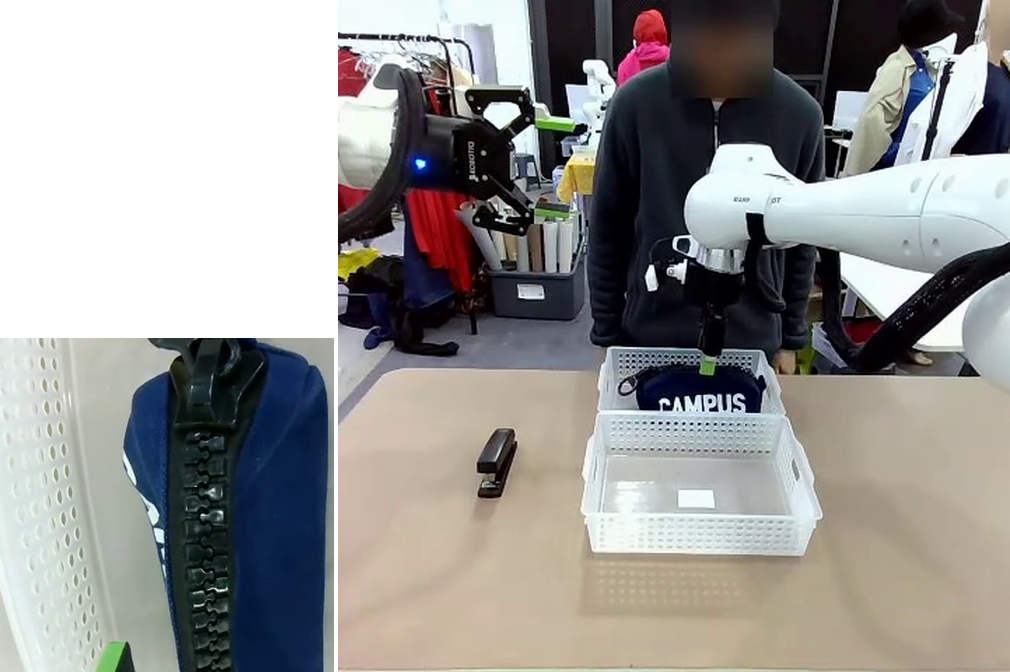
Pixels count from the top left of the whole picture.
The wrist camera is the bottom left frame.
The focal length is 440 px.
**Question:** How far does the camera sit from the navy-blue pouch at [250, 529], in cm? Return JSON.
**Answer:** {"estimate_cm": 15.4}

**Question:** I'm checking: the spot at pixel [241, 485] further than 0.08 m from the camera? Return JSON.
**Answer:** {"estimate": true}

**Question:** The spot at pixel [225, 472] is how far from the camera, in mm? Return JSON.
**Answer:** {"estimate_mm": 140}

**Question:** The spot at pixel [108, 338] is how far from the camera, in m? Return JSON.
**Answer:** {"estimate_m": 0.232}

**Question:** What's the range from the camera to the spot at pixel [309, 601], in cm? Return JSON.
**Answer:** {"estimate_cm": 18.5}

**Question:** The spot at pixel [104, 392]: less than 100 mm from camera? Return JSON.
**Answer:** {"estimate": false}

